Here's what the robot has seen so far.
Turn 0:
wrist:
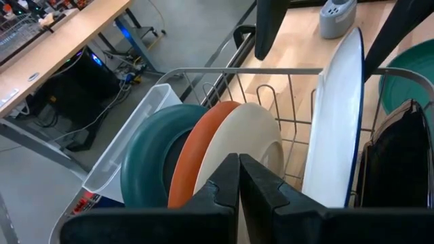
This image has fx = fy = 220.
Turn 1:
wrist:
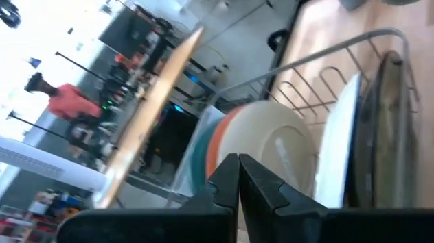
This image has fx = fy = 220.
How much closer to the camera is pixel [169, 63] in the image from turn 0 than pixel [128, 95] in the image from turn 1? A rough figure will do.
0.4 meters
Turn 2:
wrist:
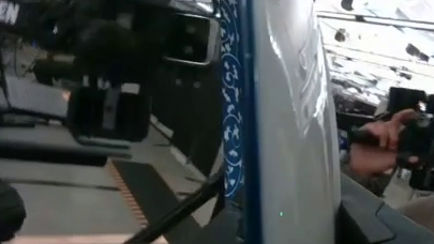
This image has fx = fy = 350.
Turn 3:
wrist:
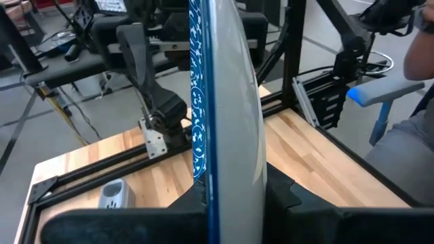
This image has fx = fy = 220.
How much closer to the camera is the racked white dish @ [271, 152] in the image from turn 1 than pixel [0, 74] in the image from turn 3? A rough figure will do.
2.2 meters
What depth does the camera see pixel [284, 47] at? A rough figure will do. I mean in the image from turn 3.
0.5 meters
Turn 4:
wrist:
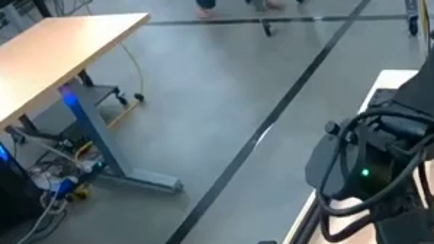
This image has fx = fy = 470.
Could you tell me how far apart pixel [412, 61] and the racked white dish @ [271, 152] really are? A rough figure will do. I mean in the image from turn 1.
0.3 meters
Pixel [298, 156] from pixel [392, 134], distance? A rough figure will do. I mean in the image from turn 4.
1.9 meters
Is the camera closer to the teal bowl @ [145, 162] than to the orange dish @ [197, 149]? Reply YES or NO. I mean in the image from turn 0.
NO
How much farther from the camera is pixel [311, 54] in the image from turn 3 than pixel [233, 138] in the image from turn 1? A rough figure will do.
2.3 meters
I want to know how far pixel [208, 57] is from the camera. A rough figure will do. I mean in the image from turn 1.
3.7 meters
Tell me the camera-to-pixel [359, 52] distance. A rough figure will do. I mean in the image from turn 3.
0.7 meters
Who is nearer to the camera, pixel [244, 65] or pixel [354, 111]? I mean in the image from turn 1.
Pixel [354, 111]
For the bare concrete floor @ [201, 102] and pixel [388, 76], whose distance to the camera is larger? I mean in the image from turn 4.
The bare concrete floor @ [201, 102]
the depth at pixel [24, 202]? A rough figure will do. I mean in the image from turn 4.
2.6 meters
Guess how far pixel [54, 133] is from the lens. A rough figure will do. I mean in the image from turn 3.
2.2 meters
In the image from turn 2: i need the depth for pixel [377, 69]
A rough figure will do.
4.1 meters
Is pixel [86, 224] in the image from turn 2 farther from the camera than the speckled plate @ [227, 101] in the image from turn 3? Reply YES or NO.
YES
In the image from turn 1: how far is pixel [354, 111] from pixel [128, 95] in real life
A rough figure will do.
3.0 meters
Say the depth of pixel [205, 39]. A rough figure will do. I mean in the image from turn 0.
2.4 meters
